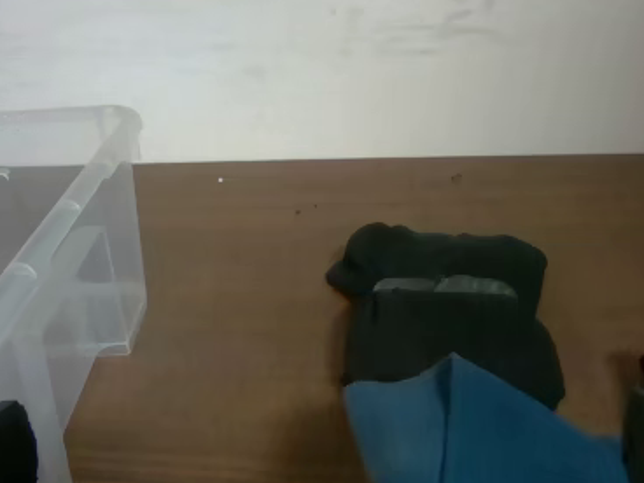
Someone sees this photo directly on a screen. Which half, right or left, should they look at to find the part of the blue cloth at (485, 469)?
Right

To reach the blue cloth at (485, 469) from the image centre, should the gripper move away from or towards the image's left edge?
Away from

